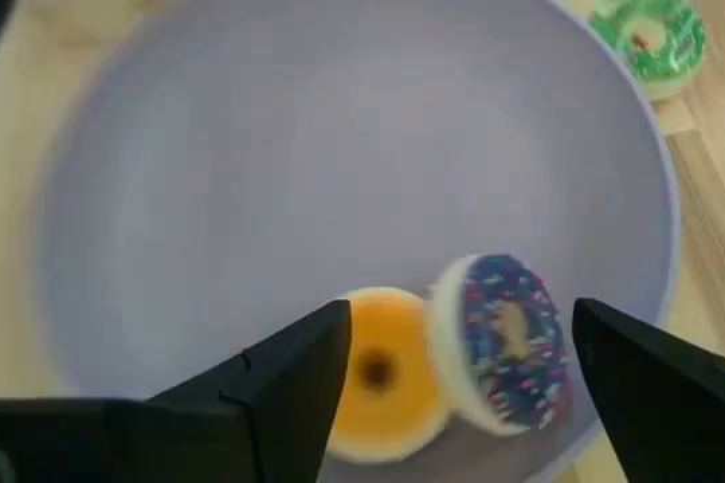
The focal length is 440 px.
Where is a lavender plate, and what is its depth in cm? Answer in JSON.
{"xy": [263, 161], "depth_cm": 16.1}
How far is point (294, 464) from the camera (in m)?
0.074
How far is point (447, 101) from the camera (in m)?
0.164
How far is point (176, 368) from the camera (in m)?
0.131
